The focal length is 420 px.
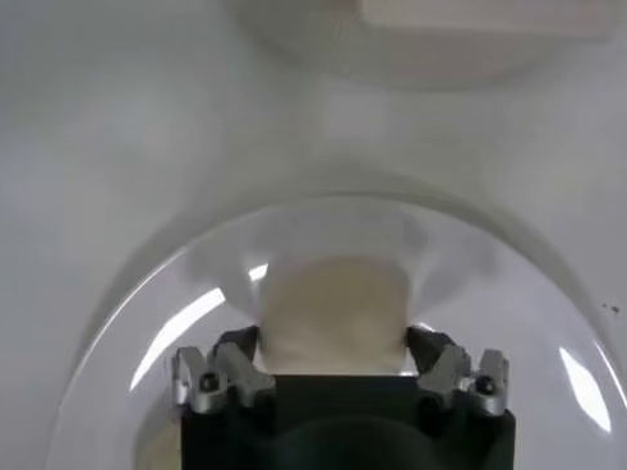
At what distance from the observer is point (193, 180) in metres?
0.254

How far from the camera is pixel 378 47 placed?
0.261 metres

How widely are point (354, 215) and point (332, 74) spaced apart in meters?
0.095

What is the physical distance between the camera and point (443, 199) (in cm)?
25.2

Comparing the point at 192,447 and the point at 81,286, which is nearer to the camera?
the point at 192,447

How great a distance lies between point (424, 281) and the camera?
23.6cm

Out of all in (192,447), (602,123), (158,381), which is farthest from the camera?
(602,123)

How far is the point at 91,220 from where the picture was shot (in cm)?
25.2

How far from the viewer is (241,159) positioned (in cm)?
25.5

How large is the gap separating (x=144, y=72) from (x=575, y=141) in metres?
0.270

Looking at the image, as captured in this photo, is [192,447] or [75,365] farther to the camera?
[75,365]

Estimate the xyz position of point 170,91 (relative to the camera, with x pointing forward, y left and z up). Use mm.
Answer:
(259, 89, 89)

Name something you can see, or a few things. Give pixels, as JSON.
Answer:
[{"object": "baozi", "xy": [332, 313]}]

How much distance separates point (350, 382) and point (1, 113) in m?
0.266

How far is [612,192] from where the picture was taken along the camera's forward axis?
0.825ft

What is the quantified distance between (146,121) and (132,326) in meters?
0.124

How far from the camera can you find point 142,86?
260mm

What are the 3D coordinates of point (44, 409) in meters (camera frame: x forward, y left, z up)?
(0.242, 0.158, -0.102)
